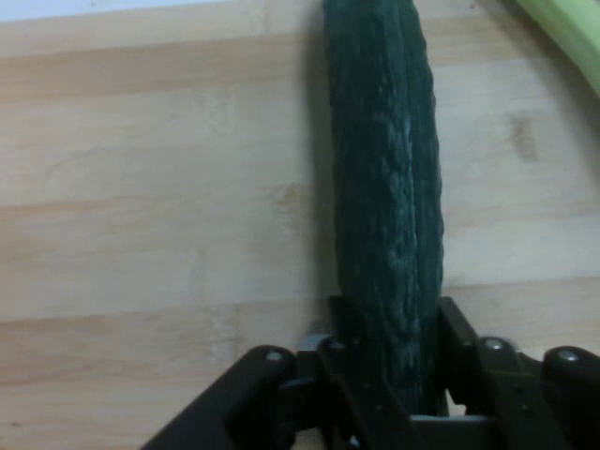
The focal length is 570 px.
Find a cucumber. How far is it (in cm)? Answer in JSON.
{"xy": [386, 187], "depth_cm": 16.9}
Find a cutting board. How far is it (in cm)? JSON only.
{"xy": [150, 206], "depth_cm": 23.1}
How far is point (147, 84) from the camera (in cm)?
24.7
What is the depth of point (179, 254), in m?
0.225
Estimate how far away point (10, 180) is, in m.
0.236
